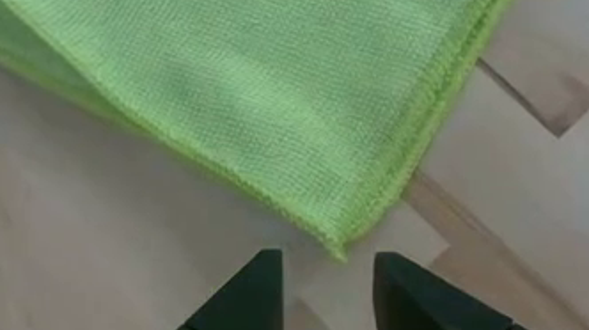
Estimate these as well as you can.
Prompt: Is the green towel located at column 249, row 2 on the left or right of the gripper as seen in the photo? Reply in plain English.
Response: Horizontally, the green towel located at column 249, row 2 is offset from the gripper to the left.

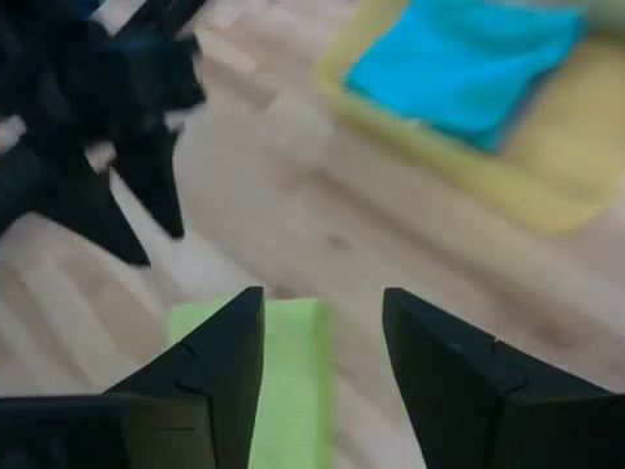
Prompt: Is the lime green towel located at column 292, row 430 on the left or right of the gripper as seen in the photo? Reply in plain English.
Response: Horizontally, the lime green towel located at column 292, row 430 is offset from the gripper to the left.

